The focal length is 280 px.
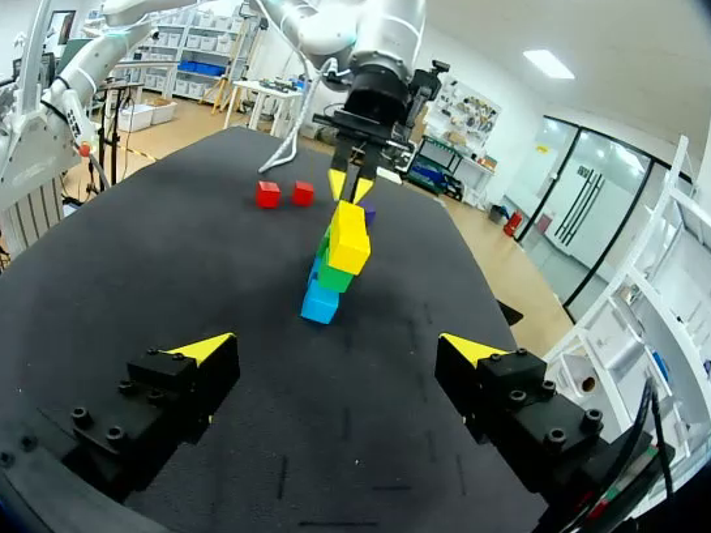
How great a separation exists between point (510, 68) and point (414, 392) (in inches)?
200.31

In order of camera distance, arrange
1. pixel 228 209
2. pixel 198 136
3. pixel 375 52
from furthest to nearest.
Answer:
pixel 198 136, pixel 228 209, pixel 375 52

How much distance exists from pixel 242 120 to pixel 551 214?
4771 mm

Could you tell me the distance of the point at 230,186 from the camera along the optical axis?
1.357 feet

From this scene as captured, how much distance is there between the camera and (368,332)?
0.298 metres

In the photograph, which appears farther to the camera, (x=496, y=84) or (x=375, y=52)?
(x=496, y=84)

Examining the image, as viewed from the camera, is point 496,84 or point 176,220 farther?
point 496,84

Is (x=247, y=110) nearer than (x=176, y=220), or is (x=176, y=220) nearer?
(x=176, y=220)

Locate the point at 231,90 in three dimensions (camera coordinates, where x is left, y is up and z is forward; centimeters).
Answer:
(189.7, 265.0, 327.7)

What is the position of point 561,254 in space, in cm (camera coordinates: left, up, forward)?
(-299.2, 10.0, 318.7)

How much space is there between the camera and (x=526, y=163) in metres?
4.095

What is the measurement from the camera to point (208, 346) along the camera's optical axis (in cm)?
8.7

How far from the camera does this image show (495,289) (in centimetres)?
233.9

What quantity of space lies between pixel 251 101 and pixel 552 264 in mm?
5002

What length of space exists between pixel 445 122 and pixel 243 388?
4710 mm

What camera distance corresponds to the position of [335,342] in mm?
269

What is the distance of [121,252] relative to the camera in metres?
0.219

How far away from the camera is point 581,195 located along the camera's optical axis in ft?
9.560

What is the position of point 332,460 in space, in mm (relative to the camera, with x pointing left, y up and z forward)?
(16, -150, 173)

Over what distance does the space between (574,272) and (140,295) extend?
4.170 meters

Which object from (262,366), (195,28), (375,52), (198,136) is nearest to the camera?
(262,366)

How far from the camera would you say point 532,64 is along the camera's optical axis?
8.670 feet

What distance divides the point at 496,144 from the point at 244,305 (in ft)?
16.546
